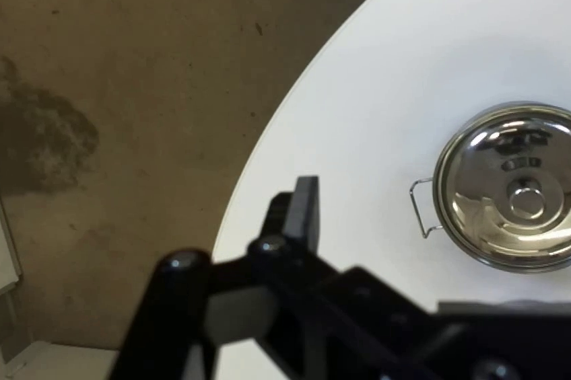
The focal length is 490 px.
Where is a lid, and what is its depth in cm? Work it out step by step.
Location: (524, 160)
Edges: (488, 263), (560, 108)
Span in pixels = √((560 − 488)² + (263 − 108)²) = 171 px
True span ≈ 10.0 cm
Distance from the camera = focal length × true span ÷ span in pixels = 490 × 10.0 ÷ 171 = 28.7 cm
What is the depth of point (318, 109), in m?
0.335
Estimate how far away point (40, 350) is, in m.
1.719
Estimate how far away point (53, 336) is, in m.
1.723
